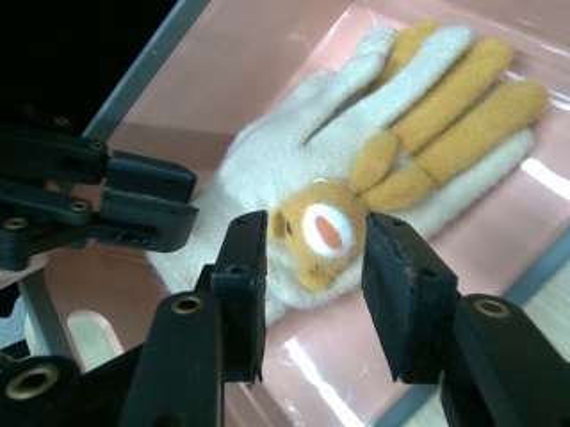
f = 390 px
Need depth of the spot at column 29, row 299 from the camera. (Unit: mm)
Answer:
186
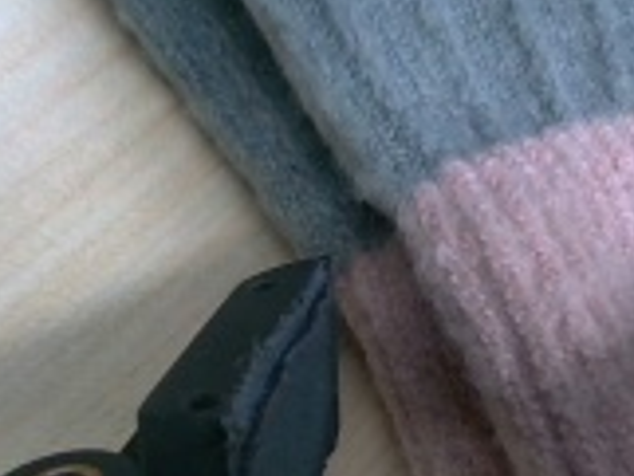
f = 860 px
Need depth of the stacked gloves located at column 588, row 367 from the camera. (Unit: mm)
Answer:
99
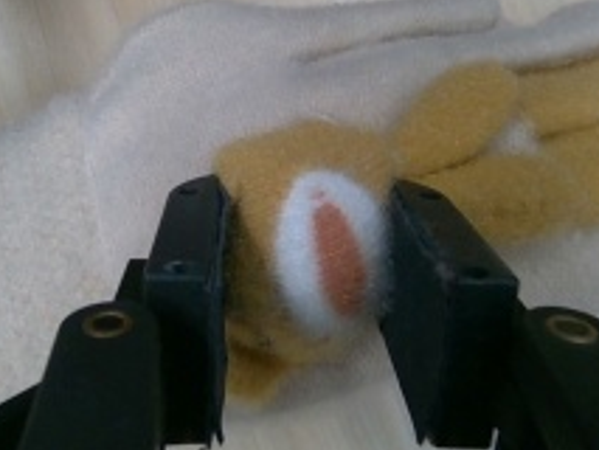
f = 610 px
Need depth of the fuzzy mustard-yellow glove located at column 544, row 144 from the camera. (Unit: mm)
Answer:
105
